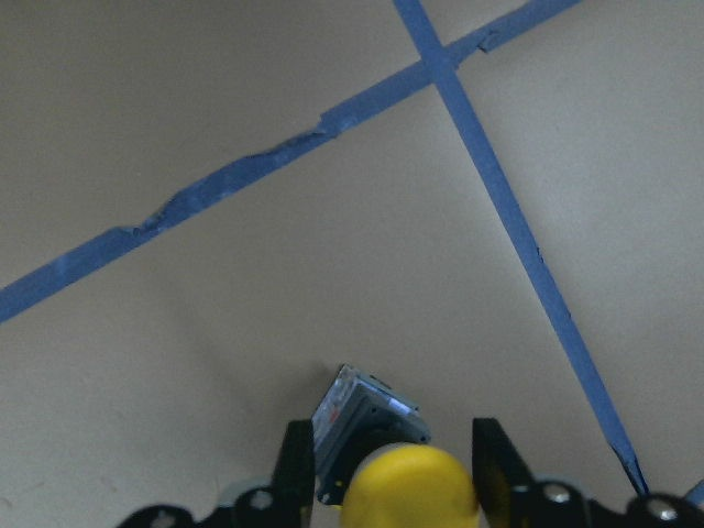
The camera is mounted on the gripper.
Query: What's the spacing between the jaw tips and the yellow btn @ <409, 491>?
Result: 2.6 cm
